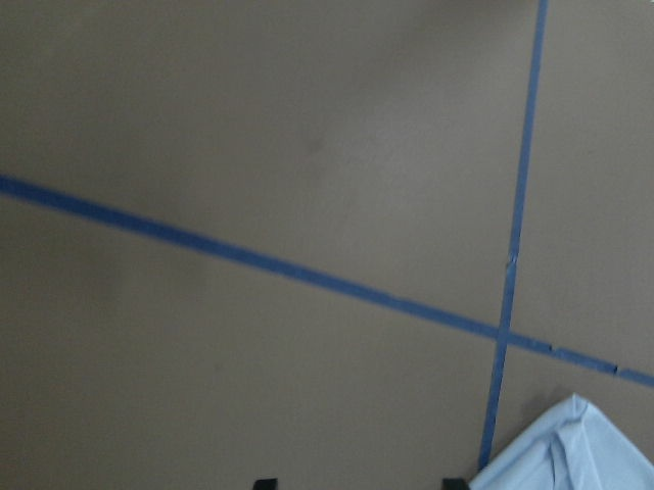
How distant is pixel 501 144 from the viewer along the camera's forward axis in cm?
38.4

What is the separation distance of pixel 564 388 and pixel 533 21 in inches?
12.47

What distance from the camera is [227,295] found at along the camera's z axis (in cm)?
27.4

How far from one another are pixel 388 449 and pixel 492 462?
84 millimetres

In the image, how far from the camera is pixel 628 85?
467 millimetres

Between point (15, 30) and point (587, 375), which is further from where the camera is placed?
point (587, 375)

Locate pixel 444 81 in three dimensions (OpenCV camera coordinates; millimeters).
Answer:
(91, -130, 370)

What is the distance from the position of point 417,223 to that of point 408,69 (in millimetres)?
117

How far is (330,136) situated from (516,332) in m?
0.203

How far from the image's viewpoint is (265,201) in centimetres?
29.5

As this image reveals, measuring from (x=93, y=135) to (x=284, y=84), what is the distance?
0.122 metres

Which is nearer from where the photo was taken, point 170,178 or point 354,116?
point 170,178

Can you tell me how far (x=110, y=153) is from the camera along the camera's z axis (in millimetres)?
263

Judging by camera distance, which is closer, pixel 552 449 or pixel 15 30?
pixel 15 30

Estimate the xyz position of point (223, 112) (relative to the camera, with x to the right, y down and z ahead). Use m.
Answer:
(-0.064, -0.083, 0.293)

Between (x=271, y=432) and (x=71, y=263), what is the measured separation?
143 millimetres

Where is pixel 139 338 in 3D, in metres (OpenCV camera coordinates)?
(-0.100, 0.048, 0.253)

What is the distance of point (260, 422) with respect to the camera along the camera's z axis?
27.2cm

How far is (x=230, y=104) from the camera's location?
29.6 centimetres

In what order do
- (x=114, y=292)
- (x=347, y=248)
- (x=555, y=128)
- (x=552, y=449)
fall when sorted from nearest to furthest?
1. (x=114, y=292)
2. (x=347, y=248)
3. (x=552, y=449)
4. (x=555, y=128)

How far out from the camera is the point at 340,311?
30.3 centimetres

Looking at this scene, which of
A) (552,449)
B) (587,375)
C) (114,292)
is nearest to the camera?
(114,292)

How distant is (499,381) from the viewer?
1.137ft
